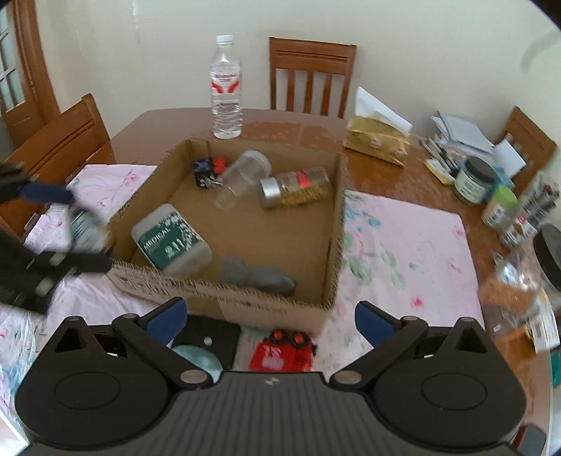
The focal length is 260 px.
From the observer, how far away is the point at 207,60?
1.062m

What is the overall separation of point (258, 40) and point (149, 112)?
694 millimetres

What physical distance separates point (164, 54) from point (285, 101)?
721 mm

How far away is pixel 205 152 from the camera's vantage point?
0.393m

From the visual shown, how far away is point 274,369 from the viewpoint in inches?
7.99

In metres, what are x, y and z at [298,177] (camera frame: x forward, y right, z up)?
(0.335, 0.034, 0.082)

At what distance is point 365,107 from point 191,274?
43.3cm

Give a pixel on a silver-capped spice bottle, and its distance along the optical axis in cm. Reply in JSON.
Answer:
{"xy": [295, 188], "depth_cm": 33.6}

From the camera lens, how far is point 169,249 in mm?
259

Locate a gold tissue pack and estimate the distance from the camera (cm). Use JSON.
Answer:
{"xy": [377, 140], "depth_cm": 45.0}

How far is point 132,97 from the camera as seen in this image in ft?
4.132

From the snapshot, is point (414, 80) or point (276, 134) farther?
point (414, 80)

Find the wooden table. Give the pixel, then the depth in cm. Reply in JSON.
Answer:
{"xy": [396, 175], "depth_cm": 44.6}

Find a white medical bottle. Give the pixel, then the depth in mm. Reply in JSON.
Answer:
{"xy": [172, 242], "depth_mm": 264}

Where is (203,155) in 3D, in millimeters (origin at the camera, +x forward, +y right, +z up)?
(398, -111, 137)

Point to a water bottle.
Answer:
[227,88]

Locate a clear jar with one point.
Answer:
[245, 175]

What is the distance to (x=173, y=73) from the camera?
3.708 ft

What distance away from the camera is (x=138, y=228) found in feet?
0.898

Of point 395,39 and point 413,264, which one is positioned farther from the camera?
point 395,39

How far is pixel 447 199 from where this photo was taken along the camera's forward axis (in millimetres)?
410

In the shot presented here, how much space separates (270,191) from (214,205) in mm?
89

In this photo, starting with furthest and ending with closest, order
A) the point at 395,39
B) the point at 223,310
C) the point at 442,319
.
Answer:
1. the point at 395,39
2. the point at 442,319
3. the point at 223,310
